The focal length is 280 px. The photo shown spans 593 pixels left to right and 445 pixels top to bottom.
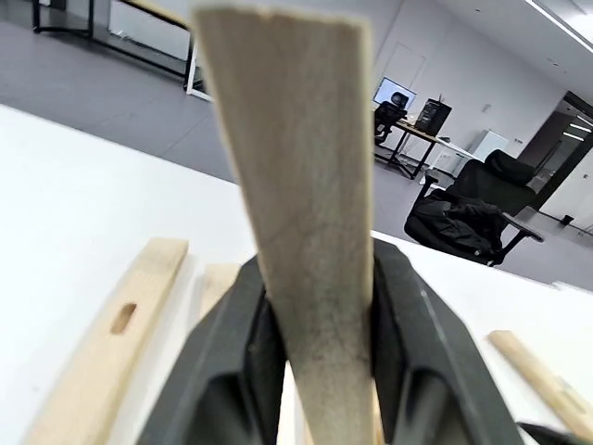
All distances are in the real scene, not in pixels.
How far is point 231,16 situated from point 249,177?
0.03 metres

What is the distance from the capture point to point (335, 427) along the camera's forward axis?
8.3cm

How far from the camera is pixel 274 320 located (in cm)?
6.6

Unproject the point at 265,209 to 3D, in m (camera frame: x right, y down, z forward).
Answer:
(-0.007, -0.006, 0.055)

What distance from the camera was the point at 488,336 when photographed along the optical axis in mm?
419

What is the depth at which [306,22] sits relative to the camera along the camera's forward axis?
45 millimetres

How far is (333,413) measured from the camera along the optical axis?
0.262 feet

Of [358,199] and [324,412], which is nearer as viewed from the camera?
[358,199]

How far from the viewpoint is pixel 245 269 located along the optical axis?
0.07 m

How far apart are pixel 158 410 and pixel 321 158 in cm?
5.3

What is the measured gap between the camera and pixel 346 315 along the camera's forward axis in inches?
2.49

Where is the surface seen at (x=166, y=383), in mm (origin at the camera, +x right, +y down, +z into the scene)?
(-25, 27, 52)

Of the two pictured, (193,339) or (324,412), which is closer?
(193,339)

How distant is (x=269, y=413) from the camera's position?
0.06 meters

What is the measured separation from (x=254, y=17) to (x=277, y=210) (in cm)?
3.1

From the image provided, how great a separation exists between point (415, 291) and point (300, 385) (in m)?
0.04

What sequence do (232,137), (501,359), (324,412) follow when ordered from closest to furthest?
1. (232,137)
2. (324,412)
3. (501,359)

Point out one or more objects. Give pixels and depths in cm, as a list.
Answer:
- wooden leg [296,176]: 5.3 cm
